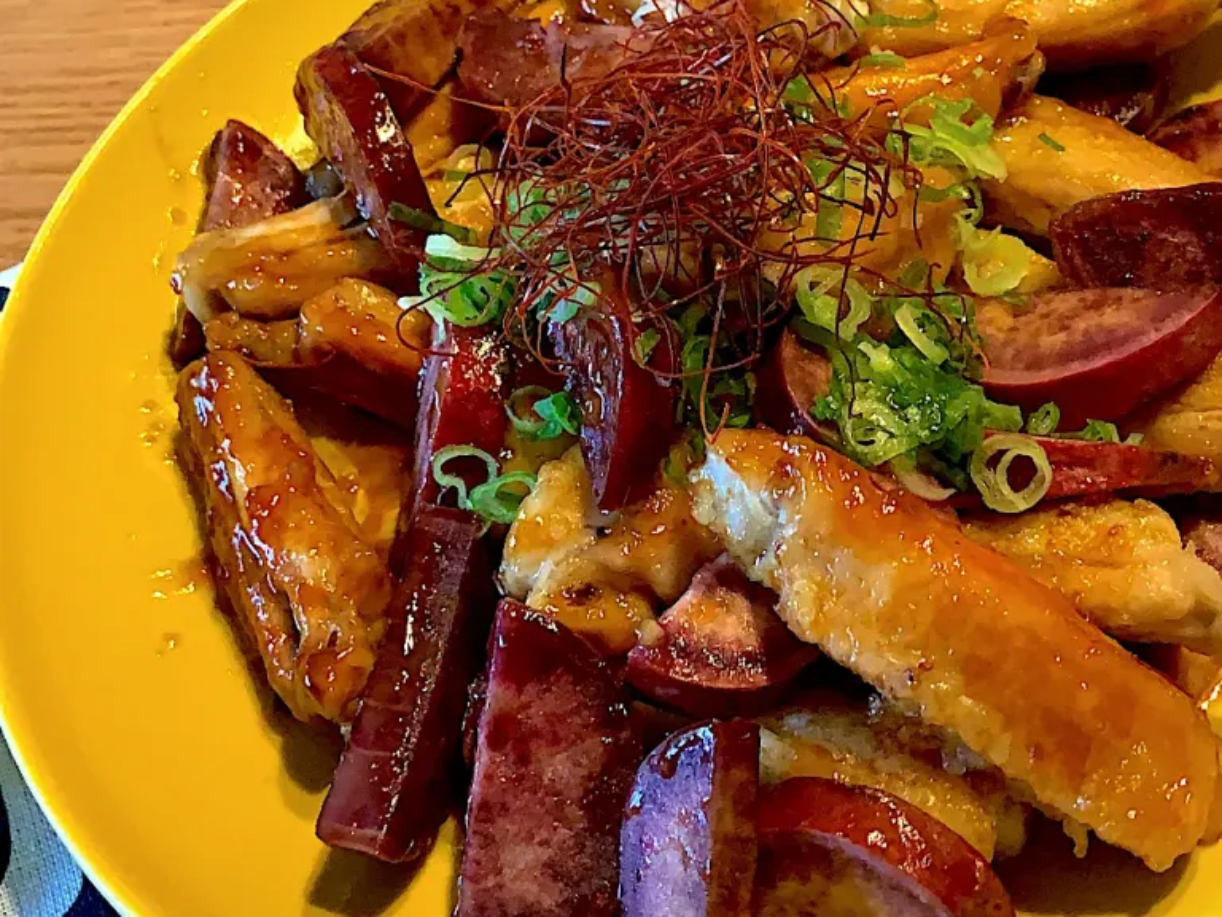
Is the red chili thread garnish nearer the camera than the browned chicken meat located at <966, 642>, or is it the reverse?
browned chicken meat
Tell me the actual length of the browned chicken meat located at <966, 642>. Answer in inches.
3.5
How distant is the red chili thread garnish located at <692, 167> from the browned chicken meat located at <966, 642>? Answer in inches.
3.8
